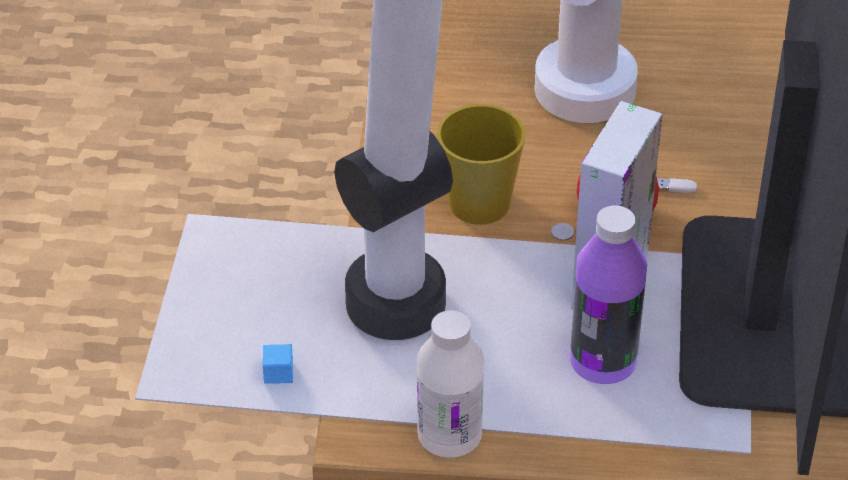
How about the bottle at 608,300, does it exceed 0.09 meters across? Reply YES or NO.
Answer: NO
